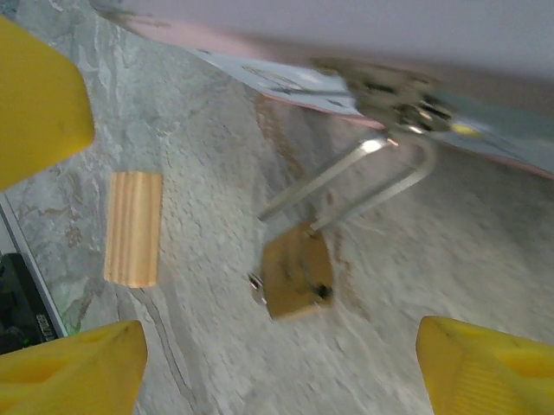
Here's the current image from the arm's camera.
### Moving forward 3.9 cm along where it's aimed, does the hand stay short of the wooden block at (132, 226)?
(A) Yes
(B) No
A

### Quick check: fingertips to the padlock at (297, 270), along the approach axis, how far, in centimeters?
2.5 cm

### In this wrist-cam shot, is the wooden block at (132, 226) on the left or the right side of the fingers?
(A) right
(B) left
B

